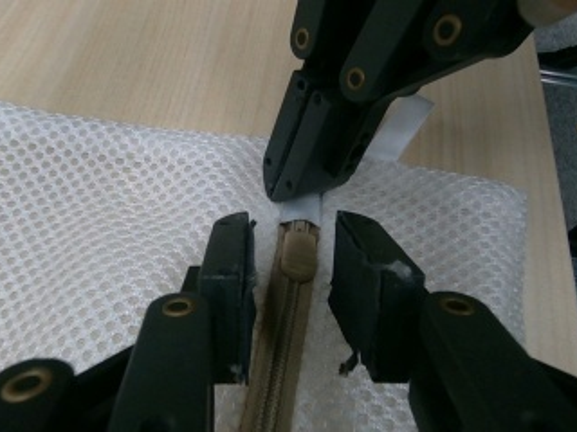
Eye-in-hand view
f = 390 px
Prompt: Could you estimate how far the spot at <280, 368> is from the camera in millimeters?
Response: 107 millimetres.

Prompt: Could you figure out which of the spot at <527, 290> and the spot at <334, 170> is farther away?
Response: The spot at <527, 290>.

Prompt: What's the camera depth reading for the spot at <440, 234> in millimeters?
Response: 126 millimetres.

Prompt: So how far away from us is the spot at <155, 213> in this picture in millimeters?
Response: 125 millimetres.

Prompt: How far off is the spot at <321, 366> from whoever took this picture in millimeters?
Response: 108 millimetres.

